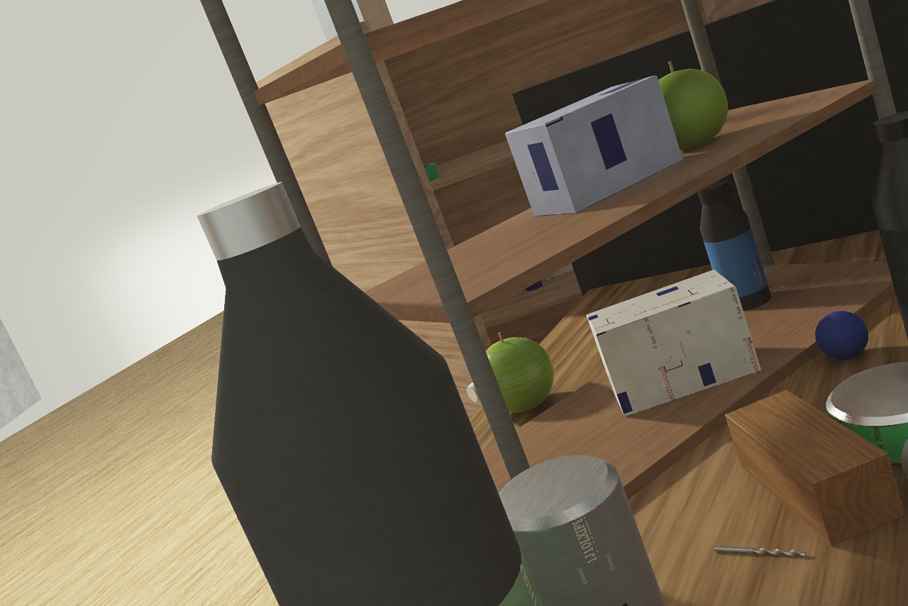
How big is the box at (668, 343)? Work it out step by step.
Actual span ≈ 12.0 cm
Opposite edges: (604, 366), (745, 317)
Span in the image = sqrt((745 - 604)^2 + (366 - 317)^2) = 149 px
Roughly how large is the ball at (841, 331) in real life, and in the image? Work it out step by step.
Actual span ≈ 3.8 cm
Opposite edges: (841, 311), (841, 359)
Span in the image = 359 - 311 = 48 px
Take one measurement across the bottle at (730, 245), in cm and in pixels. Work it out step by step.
Actual span ≈ 4.6 cm
Opposite edges: (707, 253), (754, 239)
Span in the image = sqrt((754 - 707)^2 + (253 - 239)^2) = 49 px
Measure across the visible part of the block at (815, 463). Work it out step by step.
Actual span ≈ 6.1 cm
Opposite edges: (782, 501), (847, 428)
Span in the image = sqrt((847 - 782)^2 + (501 - 428)^2) = 98 px
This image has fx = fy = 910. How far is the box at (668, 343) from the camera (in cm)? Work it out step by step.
Distance from the camera = focal length * actual span / span in the image = 910 * 12.0 / 149 = 73.3 cm
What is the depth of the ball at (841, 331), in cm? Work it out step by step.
Distance from the camera = focal length * actual span / span in the image = 910 * 3.8 / 48 = 72.0 cm
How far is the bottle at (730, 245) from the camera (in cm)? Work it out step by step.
Distance from the camera = focal length * actual span / span in the image = 910 * 4.6 / 49 = 85.4 cm
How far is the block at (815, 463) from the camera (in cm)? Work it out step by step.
Distance from the camera = focal length * actual span / span in the image = 910 * 6.1 / 98 = 56.6 cm
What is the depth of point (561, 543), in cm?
42.2
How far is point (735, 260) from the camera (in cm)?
88.2
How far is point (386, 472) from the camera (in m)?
0.284
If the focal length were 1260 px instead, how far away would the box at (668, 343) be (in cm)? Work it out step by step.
Distance from the camera = focal length * actual span / span in the image = 1260 * 12.0 / 149 = 101.5 cm
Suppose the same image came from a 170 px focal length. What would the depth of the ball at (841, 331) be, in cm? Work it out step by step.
Distance from the camera = focal length * actual span / span in the image = 170 * 3.8 / 48 = 13.5 cm
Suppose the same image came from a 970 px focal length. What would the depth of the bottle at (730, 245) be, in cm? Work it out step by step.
Distance from the camera = focal length * actual span / span in the image = 970 * 4.6 / 49 = 91.1 cm
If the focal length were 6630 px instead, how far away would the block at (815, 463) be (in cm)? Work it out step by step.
Distance from the camera = focal length * actual span / span in the image = 6630 * 6.1 / 98 = 412.7 cm
